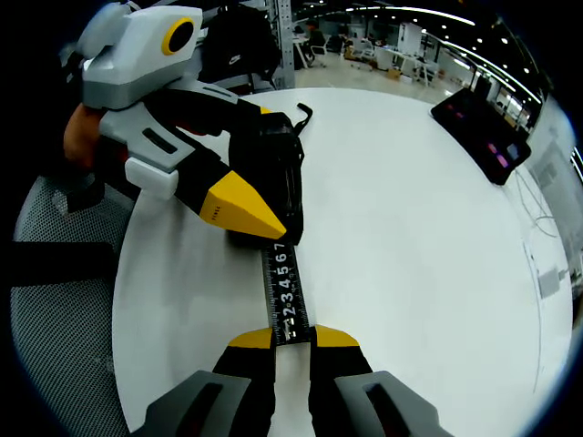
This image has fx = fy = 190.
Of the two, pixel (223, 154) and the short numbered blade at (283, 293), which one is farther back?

pixel (223, 154)

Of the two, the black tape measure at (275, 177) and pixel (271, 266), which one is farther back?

pixel (271, 266)

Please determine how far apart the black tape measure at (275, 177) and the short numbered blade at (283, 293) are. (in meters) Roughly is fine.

about 0.07 m

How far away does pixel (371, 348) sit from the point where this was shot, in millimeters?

about 116 mm

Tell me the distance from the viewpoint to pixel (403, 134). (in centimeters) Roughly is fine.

about 24 cm

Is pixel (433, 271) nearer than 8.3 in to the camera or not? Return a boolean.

true

